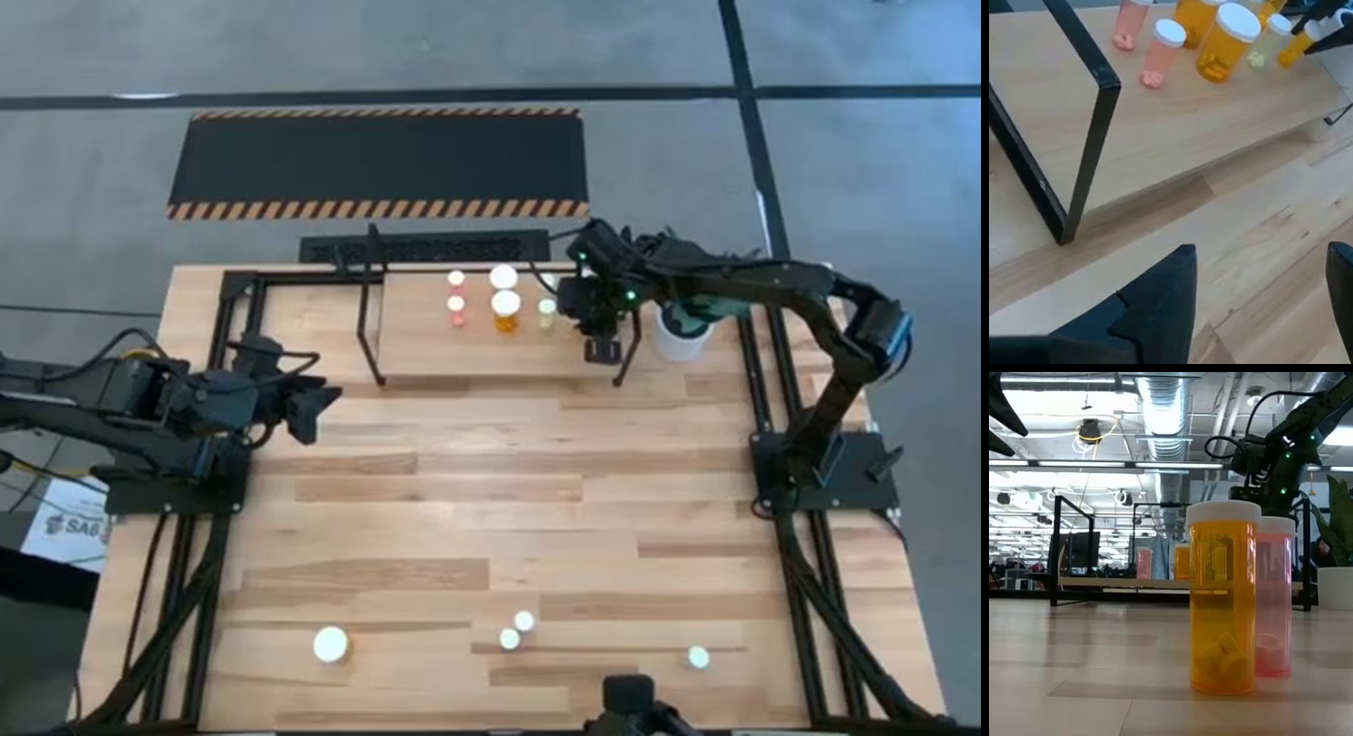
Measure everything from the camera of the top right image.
Let me know the depth of the surface at 1144,150.
33.5 cm.
So how far away from us is the orange bottle at pixel 1294,46 in this picture?
45.5 cm.
Say how much deeper the surface at 1121,237 sits than the surface at 1090,313.
27.0 cm.
Which of the surface at 1057,263 and the surface at 1205,237 is at the greater distance from the camera?
The surface at 1205,237.
Tell me the distance between the orange bottle at pixel 1294,46 and the surface at 1057,263.
35.6 cm.
Is the surface at 1228,129 less than 20 cm out from the lens? Write 1 for yes and 0 for no.
0
What's the z-distance of the surface at 1120,234 from the camera?
33.9 cm.
